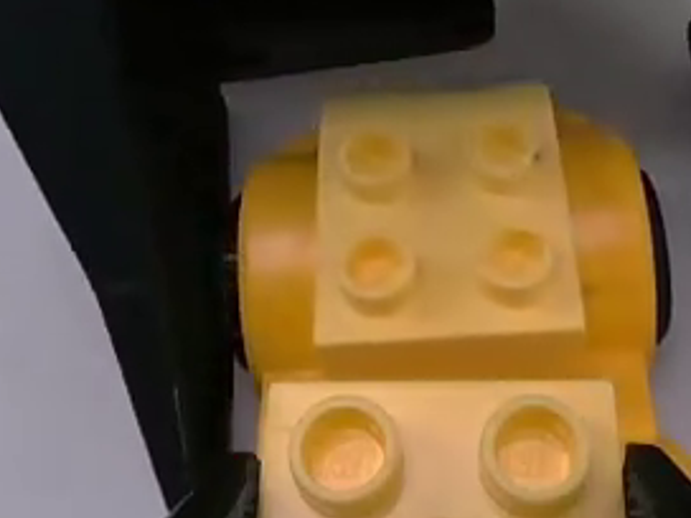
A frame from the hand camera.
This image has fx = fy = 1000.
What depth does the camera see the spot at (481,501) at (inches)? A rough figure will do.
4
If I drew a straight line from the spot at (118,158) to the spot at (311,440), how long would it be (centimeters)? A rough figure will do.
5
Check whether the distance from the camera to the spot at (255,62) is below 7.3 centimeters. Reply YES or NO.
NO
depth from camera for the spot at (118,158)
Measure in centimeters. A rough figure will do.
13
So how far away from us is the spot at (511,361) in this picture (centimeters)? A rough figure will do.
11
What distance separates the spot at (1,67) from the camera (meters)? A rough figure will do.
0.12
